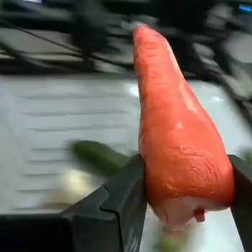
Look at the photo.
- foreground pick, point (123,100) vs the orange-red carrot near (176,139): the orange-red carrot near (176,139)
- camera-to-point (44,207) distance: 33.2 cm
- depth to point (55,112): 51.6 cm
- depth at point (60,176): 37.6 cm
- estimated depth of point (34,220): 3.8 cm
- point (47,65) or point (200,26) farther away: point (47,65)
